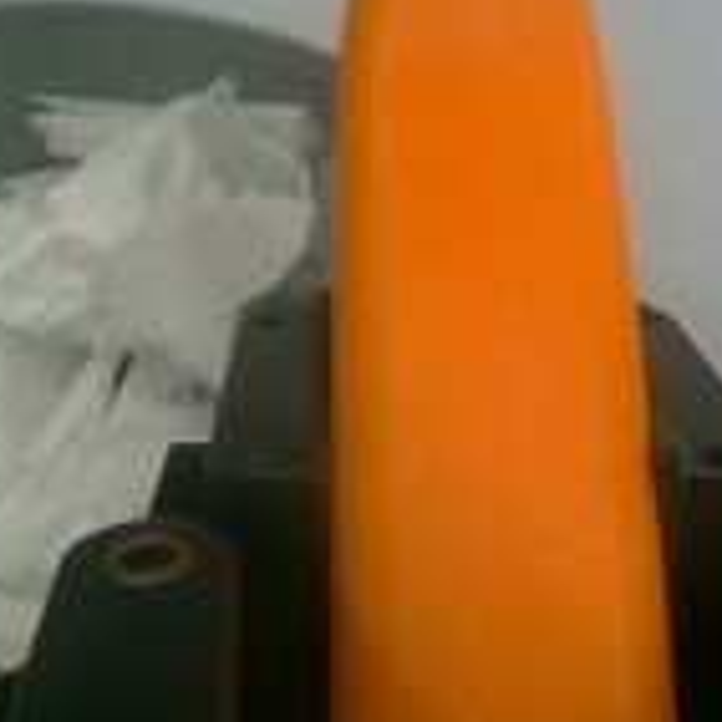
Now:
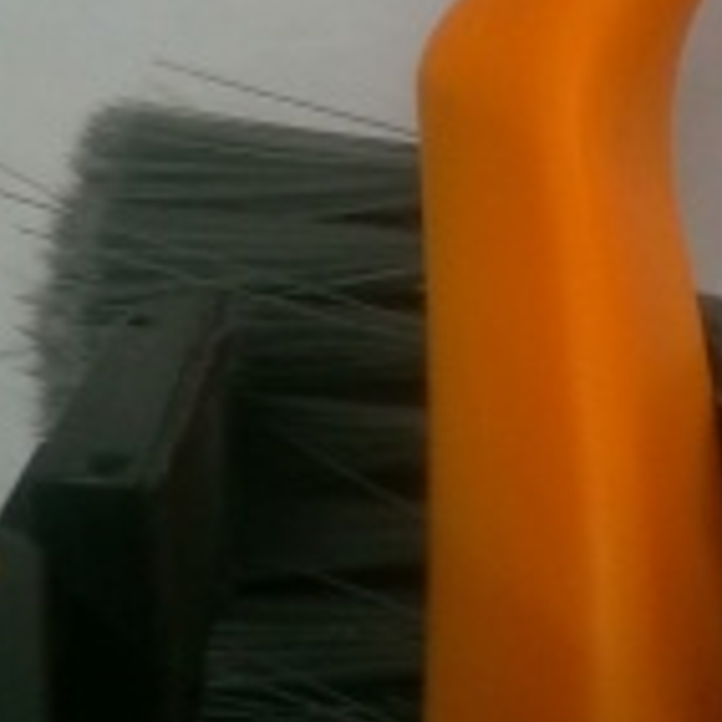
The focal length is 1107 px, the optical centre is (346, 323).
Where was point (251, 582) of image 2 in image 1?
out of view
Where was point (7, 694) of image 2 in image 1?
on the gripper
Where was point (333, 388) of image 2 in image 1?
out of view
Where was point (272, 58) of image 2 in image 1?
out of view
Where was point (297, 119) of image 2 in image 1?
out of view
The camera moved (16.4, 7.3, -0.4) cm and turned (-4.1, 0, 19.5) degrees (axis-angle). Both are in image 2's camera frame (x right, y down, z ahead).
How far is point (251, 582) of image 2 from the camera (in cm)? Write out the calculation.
In image 1: out of view, so can't triangulate
Estimated depth ~ 10.6 cm
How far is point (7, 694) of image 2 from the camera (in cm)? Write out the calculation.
In image 1: it moves with the camera, so can't triangulate
Estimated depth ~ 5.9 cm
